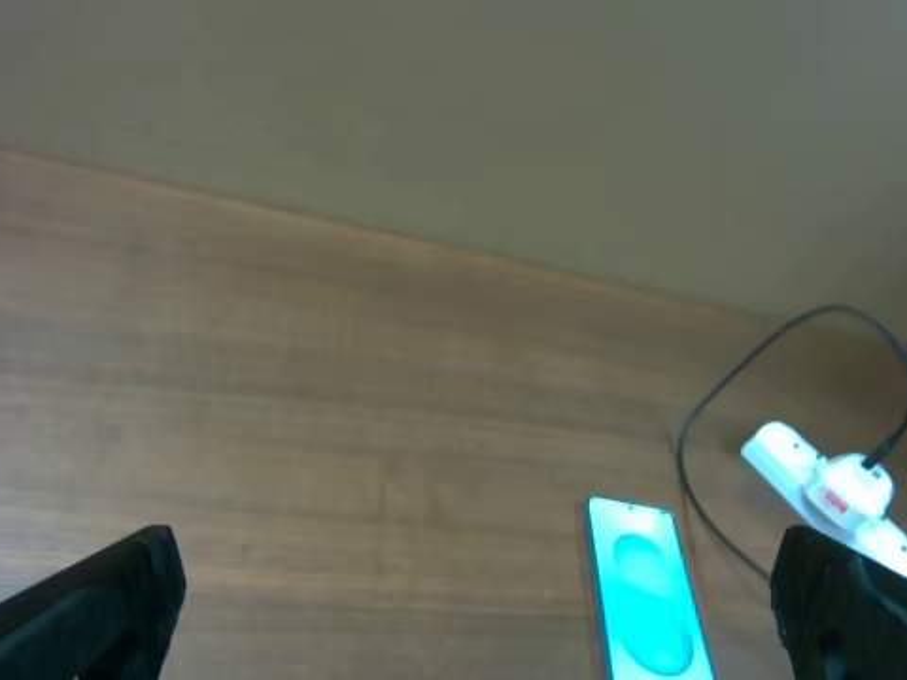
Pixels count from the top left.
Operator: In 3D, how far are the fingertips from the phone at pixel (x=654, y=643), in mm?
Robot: 331 millimetres.
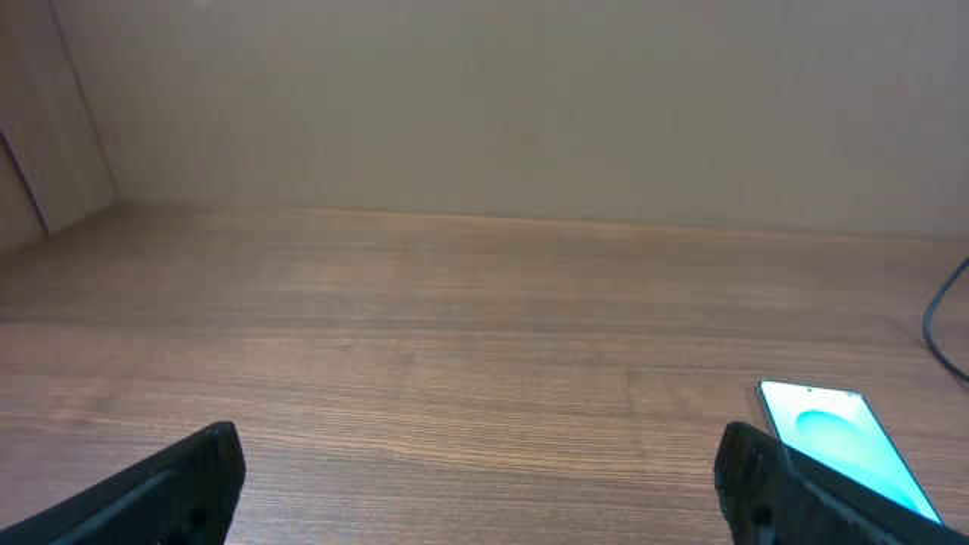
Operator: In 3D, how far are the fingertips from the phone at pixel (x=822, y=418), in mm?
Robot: 333 millimetres.
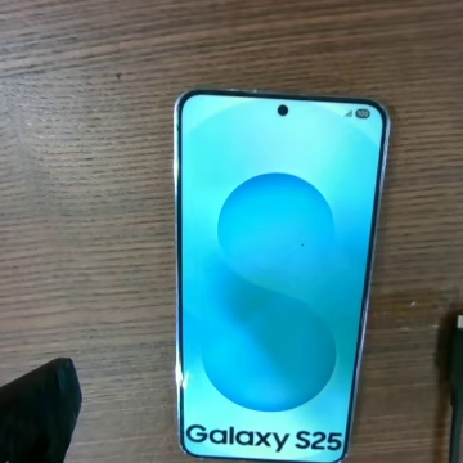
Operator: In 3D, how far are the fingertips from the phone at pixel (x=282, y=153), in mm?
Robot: 77 millimetres.
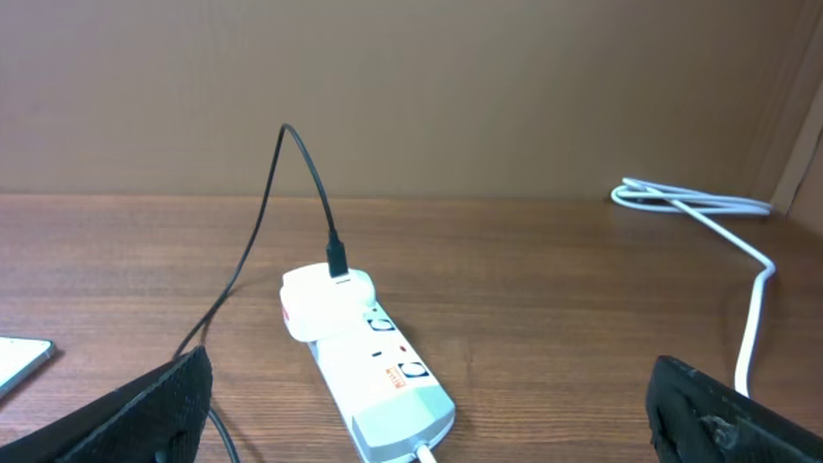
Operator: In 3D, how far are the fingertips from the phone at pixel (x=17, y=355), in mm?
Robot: 401 millimetres.
